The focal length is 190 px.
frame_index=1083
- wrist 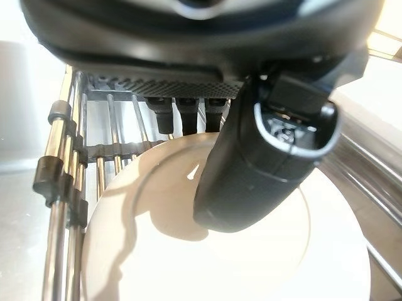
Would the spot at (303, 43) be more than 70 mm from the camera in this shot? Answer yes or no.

no

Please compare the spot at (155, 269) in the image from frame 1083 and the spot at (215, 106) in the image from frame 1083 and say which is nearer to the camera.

the spot at (155, 269) in the image from frame 1083

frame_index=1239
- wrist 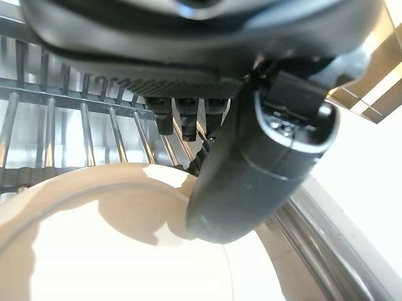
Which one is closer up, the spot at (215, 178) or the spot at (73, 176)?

the spot at (215, 178)

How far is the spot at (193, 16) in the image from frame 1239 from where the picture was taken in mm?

41 mm

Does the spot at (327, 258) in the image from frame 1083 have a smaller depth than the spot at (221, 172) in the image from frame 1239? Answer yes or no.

no

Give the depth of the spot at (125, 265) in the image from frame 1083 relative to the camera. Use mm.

90 mm

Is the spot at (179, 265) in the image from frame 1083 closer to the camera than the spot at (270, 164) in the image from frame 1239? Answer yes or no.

no

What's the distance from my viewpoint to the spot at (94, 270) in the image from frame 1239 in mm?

102 mm

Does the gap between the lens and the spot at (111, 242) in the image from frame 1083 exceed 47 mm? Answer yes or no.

yes

